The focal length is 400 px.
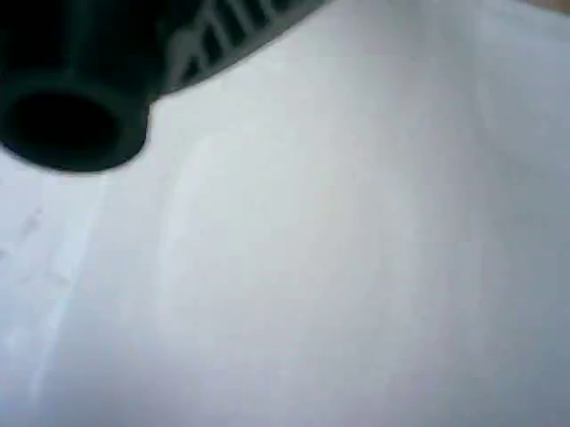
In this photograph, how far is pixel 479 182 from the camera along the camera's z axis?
7.78 inches

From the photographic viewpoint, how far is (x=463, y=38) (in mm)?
170

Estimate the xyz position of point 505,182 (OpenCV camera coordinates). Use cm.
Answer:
(10.9, -1.2, 19.7)

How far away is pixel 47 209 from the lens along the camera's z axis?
217mm

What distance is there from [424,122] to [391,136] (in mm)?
16

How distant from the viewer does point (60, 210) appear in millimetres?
217

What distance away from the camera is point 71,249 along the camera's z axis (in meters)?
0.227

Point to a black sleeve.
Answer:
(67,124)

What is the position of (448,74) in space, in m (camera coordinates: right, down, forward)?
(0.073, -0.058, 0.176)

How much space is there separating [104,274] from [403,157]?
17.6 centimetres

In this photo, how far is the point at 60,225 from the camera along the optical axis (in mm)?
221

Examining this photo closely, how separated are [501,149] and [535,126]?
1.7cm

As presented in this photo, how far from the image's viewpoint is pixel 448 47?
0.562 ft

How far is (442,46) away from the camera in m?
0.171

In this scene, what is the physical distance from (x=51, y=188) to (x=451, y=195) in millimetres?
204
